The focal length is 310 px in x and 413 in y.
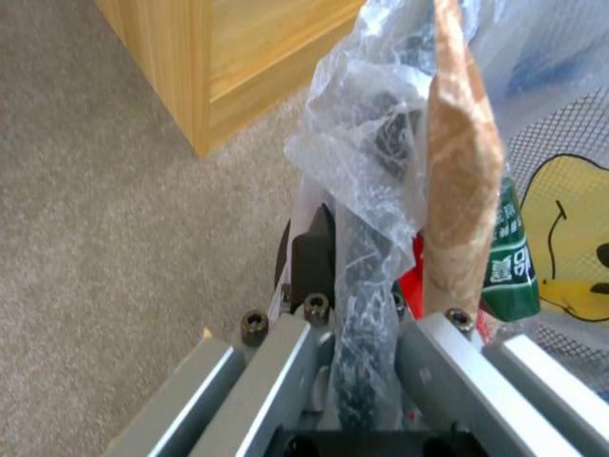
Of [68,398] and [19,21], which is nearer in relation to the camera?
[68,398]

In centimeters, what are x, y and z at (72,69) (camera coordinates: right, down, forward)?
(-37.3, -19.4, 49.1)

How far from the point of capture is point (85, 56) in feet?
1.659

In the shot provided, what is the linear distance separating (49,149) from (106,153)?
72 mm

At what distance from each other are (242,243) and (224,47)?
231 millimetres

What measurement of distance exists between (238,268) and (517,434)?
16.60 inches

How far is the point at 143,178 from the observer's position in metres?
0.464

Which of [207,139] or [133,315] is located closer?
[133,315]

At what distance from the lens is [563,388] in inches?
2.72

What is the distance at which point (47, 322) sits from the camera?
0.368 m

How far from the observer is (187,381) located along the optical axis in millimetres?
74

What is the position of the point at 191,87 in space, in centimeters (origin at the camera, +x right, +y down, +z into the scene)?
(-15.3, -14.6, 42.0)

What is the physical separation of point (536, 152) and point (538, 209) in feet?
0.095

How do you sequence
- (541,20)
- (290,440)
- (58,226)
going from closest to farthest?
(290,440), (541,20), (58,226)

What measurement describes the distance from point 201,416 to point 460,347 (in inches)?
2.59

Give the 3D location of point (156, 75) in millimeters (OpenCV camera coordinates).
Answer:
(-234, -184, 486)

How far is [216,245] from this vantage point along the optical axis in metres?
0.460

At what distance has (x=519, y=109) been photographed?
167 millimetres

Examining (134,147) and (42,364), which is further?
(134,147)

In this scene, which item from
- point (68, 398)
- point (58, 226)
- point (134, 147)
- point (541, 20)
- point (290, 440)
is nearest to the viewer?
point (290, 440)

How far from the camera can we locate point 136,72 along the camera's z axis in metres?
0.523

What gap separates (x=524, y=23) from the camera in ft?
0.443

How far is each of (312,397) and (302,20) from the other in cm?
57.6
